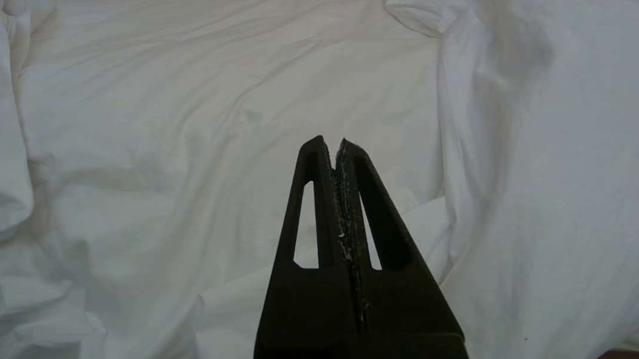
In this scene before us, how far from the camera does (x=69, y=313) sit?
15.45 inches

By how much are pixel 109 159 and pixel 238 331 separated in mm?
214

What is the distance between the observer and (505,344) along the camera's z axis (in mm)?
301

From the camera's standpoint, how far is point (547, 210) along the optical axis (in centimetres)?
30.0

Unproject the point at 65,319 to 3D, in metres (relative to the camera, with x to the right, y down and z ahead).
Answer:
(-0.268, 0.148, 0.395)

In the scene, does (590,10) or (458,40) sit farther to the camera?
(458,40)

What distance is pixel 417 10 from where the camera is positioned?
0.56 metres

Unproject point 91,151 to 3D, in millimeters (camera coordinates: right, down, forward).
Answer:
(-233, -29, 381)

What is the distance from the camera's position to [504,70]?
0.39 meters

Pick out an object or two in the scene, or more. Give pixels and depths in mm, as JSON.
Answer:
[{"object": "duvet", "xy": [193, 104], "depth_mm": 402}]

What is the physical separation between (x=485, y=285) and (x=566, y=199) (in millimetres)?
91

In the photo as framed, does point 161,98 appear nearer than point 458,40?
Yes

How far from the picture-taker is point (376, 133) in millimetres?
387

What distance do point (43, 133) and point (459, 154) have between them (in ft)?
1.38

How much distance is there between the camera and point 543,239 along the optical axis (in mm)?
298

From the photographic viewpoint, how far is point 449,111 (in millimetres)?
387

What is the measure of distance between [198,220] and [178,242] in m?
0.03

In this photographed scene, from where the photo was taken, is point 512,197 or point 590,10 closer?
point 512,197
